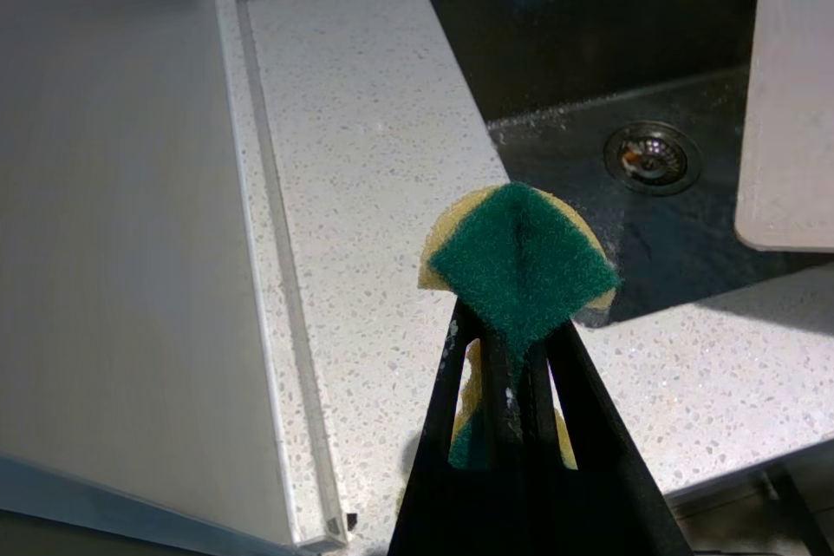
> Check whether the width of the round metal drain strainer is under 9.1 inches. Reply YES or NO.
YES
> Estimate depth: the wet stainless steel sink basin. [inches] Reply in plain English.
Somewhere near 27.9 inches.
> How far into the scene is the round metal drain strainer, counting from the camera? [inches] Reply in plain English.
Its depth is about 27.5 inches.
